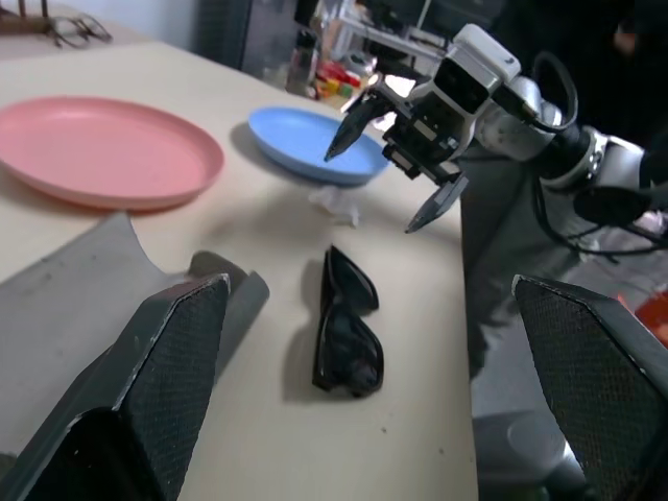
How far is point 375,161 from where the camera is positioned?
570 mm

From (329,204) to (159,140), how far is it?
19.5 centimetres

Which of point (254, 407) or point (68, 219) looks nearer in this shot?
point (254, 407)

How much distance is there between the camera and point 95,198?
0.991ft

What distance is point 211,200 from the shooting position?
38.8 cm

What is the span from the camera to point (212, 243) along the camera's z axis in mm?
336

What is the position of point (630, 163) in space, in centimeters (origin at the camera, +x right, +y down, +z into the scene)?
(27.0, -8.5, 37.2)

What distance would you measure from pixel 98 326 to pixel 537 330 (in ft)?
0.781

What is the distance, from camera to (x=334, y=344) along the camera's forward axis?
256 mm

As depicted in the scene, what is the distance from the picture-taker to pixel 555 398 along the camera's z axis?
0.270ft

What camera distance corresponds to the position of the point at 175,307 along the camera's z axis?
0.074 m

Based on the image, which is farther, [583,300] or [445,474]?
[445,474]

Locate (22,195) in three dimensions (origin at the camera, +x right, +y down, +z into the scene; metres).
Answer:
(-0.240, -0.046, 0.308)

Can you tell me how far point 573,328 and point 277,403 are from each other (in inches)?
7.59

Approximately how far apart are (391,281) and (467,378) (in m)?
0.107

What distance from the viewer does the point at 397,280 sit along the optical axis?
0.376 m

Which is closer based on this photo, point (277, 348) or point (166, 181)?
point (277, 348)

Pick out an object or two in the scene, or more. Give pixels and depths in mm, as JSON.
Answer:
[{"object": "small white scrap", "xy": [336, 201], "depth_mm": 427}]
